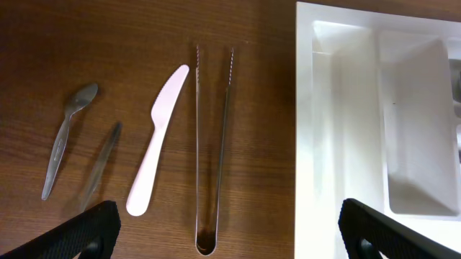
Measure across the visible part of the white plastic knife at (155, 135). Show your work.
True size ≈ 16.4 cm
Endpoints: (132, 214), (176, 70)
Size in pixels = √((176 - 132)² + (214 - 70)²) = 151 px
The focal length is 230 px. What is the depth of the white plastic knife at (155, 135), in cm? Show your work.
Depth = focal length × true size / size in pixels = 230 × 16.4 / 151 = 25.0 cm
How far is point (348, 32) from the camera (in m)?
0.261
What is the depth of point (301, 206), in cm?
21.1
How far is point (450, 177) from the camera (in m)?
0.242
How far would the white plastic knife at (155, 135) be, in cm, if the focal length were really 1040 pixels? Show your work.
Depth = focal length × true size / size in pixels = 1040 × 16.4 / 151 = 113.0 cm
